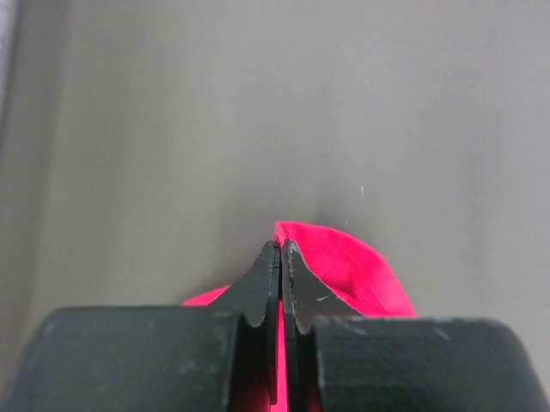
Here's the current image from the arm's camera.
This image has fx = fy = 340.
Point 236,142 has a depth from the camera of 21.6 centimetres.
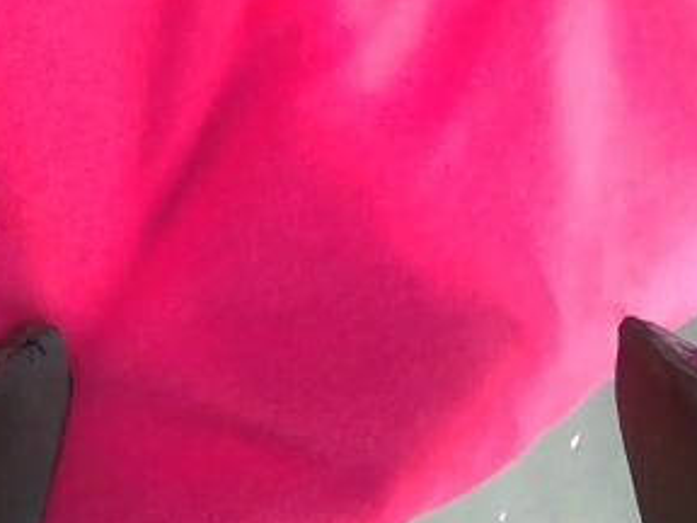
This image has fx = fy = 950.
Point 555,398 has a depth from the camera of 18.6 centimetres.
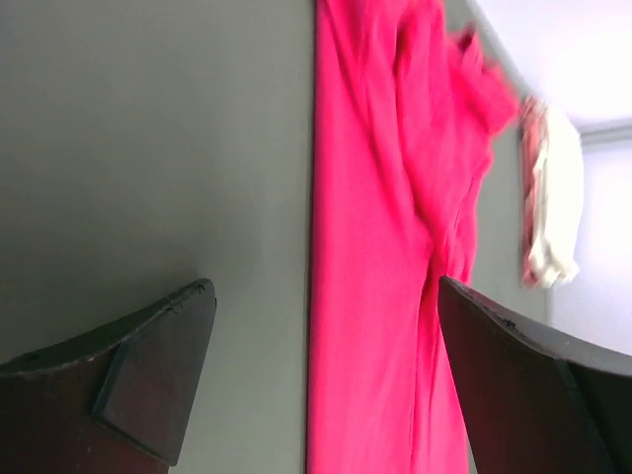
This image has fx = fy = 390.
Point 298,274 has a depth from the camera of 19.6 centimetres.
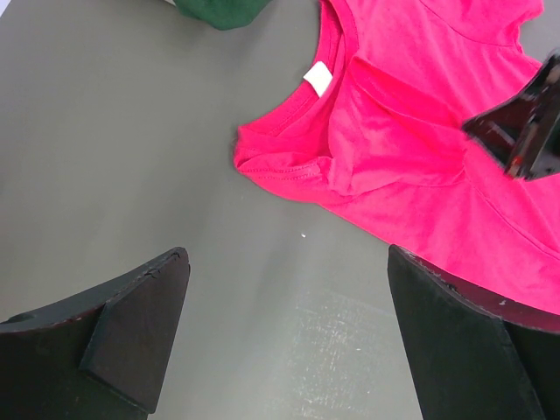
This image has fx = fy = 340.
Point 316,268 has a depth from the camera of 32.5 centimetres.
